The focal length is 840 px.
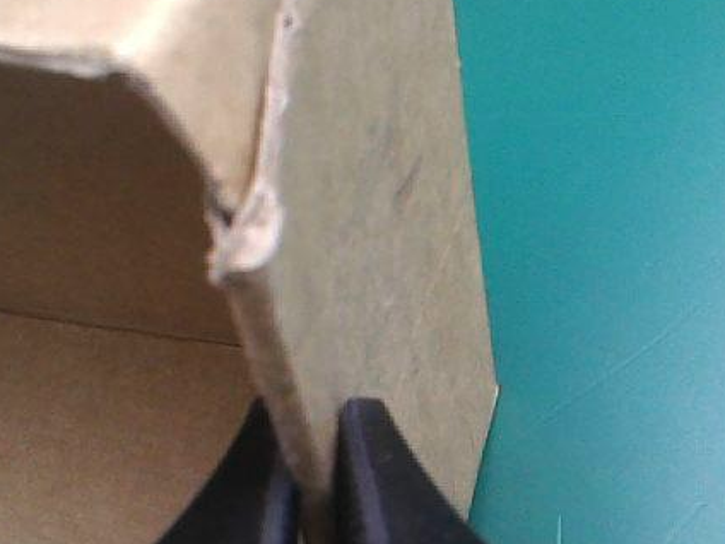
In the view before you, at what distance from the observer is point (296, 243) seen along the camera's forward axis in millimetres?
89

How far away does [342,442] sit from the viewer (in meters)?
0.105

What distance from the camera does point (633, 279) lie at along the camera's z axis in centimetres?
26.3

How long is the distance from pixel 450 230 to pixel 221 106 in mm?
84

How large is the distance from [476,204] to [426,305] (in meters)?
0.157

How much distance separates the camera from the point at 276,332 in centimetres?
8.6

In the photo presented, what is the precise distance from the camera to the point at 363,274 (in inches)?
4.42

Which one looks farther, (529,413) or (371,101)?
(529,413)

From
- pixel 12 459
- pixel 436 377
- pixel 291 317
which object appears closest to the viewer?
pixel 291 317

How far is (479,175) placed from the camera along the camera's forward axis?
303 mm

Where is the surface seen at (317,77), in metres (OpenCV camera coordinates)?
(-0.005, -0.021, 0.091)

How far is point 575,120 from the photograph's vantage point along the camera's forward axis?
30.0 centimetres

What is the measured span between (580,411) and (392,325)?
13.8 cm

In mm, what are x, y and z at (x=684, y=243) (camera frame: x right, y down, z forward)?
(97, -9, 263)

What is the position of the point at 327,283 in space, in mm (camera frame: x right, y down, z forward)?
(-4, 1, 100)

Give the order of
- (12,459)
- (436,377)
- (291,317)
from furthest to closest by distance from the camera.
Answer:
(12,459), (436,377), (291,317)

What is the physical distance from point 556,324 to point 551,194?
4.8 centimetres

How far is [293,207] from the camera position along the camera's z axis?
0.087m

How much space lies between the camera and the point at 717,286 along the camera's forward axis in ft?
0.832

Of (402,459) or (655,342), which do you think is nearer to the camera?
(402,459)

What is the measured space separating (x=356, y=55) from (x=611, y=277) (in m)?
0.184

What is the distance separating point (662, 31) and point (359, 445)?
25.3cm
